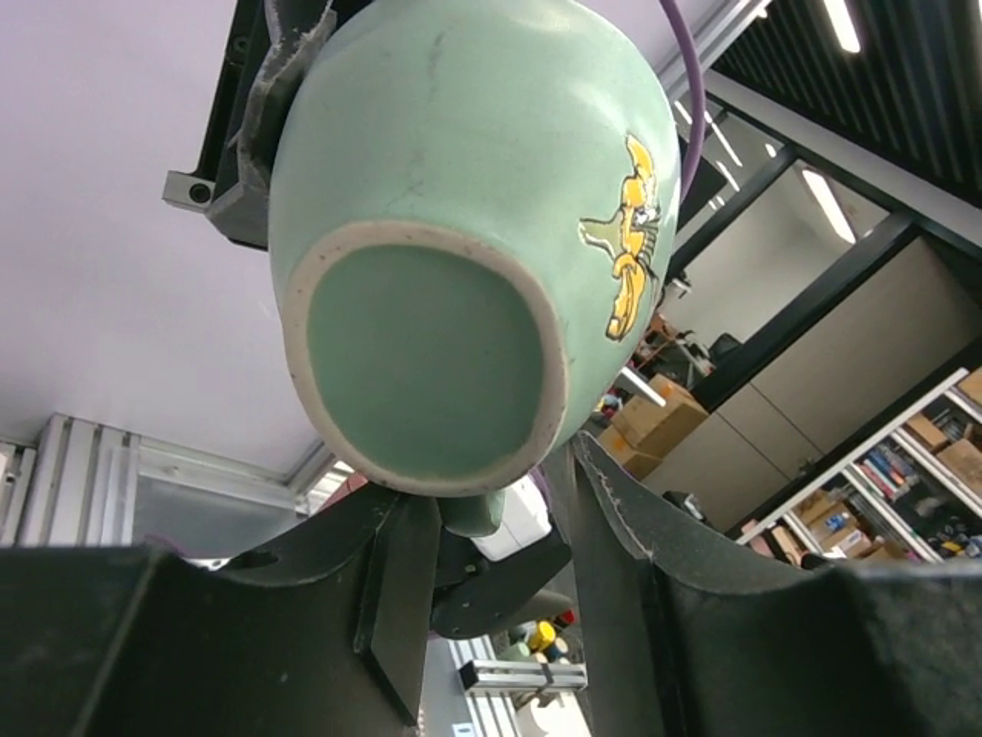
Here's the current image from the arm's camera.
How far left/right must the TCP travel to sit in line with the mint green ceramic mug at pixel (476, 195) in centimeters? 0.4 centimetres to the left
